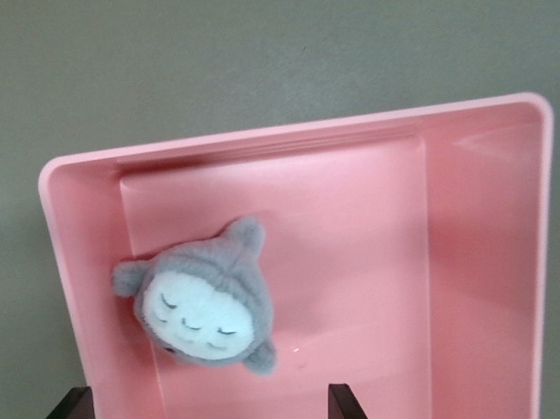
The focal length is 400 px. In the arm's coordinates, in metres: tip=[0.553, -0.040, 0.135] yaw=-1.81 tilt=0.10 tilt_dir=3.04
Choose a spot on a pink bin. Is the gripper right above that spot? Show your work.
Pink bin: at (404, 217)
Going straight down, the gripper lands at: (215, 329)
Offset right in the image ~ 0.138 m
Offset up in the image ~ 0.052 m
Image right, in the arm's axes = (cos(yaw), sin(yaw)) = (cos(-1.81), sin(-1.81)) = (-0.237, -0.972)
Image up, in the arm's axes = (-sin(yaw), cos(yaw)) = (0.972, -0.237)
Move = offset right * image right + offset up * image up = 0.138 * (-0.237, -0.972) + 0.052 * (0.972, -0.237) = (0.018, -0.146) m
Target = tip + move = (0.553, -0.040) + (0.018, -0.146) = (0.571, -0.186) m
Distance to move = sqrt(0.018**2 + (-0.146)**2) = 0.147 m
Lined up (within 0.02 m)? 0.147 >= 0.02, so no
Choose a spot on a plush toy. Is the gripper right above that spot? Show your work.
Plush toy: at (201, 296)
Going straight down, the gripper lands at: (215, 329)
Offset right in the image ~ -0.007 m
Offset up in the image ~ 0.019 m
Image right, in the arm's axes = (cos(yaw), sin(yaw)) = (cos(-1.81), sin(-1.81)) = (-0.237, -0.972)
Image up, in the arm's axes = (-sin(yaw), cos(yaw)) = (0.972, -0.237)
Move = offset right * image right + offset up * image up = -0.007 * (-0.237, -0.972) + 0.019 * (0.972, -0.237) = (0.020, 0.002) m
Target = tip + move = (0.553, -0.040) + (0.020, 0.002) = (0.573, -0.038) m
Distance to move = sqrt(0.020**2 + 0.002**2) = 0.02010 m
Lined up (within 0.02 m)? 0.02010 >= 0.02, so no
